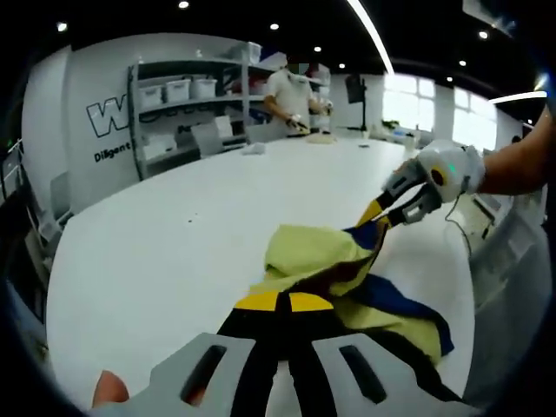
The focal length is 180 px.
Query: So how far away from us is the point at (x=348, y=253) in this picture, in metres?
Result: 0.207 m
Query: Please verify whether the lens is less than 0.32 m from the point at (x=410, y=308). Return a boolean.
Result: true
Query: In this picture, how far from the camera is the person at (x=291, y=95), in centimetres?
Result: 144.5 cm
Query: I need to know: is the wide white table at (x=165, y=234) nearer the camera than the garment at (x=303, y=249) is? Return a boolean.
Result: false
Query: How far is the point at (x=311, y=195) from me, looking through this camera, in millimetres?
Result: 489 mm
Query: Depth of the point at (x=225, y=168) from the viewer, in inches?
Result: 29.7 in
